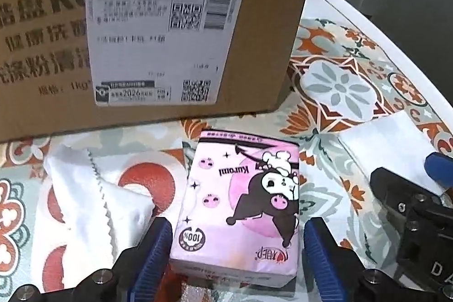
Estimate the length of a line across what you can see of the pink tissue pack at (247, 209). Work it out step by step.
Actual size ≈ 4.8 cm
Edges: (183, 200), (297, 216)
Apparent size = √((297 − 183)² + (216 − 200)²) = 115 px
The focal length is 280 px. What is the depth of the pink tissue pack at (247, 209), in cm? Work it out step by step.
Depth = focal length × actual size / apparent size = 280 × 4.8 / 115 = 11.7 cm
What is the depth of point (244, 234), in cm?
10.5
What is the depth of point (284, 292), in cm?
12.0
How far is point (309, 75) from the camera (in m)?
0.232
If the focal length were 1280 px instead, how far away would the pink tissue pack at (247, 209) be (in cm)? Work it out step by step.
Depth = focal length × actual size / apparent size = 1280 × 4.8 / 115 = 53.4 cm
